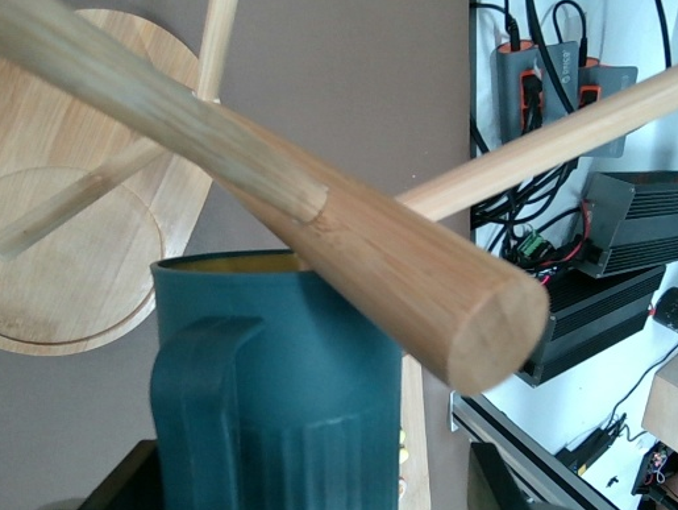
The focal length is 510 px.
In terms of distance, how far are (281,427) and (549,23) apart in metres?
0.475

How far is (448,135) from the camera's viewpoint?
457 millimetres

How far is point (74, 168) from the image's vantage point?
11.79 inches

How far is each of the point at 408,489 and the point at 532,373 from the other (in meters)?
0.224

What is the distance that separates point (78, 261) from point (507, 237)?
17.16 inches

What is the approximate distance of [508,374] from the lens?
0.095 metres

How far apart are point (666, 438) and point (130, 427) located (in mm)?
1187

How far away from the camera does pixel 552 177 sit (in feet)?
1.754

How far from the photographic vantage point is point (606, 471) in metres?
1.170

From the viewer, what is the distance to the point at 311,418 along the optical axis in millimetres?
130

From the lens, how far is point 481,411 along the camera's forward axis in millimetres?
617

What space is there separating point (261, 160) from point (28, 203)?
251mm

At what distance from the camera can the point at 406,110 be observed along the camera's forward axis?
0.421 metres

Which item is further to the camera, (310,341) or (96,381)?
(96,381)

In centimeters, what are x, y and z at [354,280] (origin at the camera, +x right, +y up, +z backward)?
(0.3, -0.5, -10.4)

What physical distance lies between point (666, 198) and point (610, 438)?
62.9cm

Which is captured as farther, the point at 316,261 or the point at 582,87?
the point at 582,87

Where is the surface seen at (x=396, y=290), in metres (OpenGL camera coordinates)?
(0.011, -0.007, -0.093)

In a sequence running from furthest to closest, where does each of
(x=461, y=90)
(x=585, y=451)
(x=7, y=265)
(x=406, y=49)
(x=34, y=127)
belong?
(x=585, y=451), (x=461, y=90), (x=406, y=49), (x=7, y=265), (x=34, y=127)

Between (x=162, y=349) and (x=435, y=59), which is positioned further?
(x=435, y=59)

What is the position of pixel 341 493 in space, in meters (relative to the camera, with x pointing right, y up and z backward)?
(0.001, -0.065, -0.137)

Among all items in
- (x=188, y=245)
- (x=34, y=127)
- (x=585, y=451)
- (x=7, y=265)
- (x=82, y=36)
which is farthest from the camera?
(x=585, y=451)

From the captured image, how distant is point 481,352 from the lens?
0.285 ft
